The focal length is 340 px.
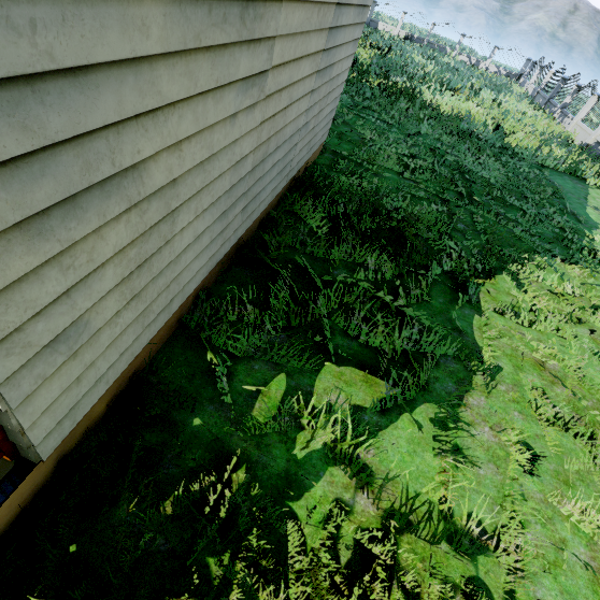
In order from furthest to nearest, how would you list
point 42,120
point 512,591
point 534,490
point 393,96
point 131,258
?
point 393,96 → point 534,490 → point 512,591 → point 131,258 → point 42,120

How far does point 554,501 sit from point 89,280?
465cm

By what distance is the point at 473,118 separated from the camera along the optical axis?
14311mm

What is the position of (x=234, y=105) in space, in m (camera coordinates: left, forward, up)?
(0.53, 2.71, 1.56)

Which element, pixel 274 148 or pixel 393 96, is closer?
pixel 274 148

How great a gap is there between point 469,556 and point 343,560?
1158mm

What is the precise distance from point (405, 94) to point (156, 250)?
51.4ft

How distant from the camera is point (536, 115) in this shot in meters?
21.4

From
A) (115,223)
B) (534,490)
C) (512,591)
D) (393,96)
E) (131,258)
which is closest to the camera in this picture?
(115,223)

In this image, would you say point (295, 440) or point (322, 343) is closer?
point (295, 440)

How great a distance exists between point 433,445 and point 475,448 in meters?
0.51

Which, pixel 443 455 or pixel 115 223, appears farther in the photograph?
pixel 443 455

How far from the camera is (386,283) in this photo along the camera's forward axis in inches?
214

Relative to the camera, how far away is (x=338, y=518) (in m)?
2.91

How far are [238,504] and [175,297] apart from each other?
1882mm

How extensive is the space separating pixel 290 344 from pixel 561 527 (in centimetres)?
318

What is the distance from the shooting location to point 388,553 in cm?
287

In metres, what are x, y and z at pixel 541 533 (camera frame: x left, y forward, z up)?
(-2.26, 3.38, -2.19)

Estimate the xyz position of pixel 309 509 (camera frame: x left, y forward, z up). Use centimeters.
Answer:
(-7, 291, -174)

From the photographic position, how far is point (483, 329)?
531cm

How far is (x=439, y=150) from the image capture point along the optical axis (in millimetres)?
11371

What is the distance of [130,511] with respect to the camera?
2.43 m

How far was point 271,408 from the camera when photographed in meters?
3.43
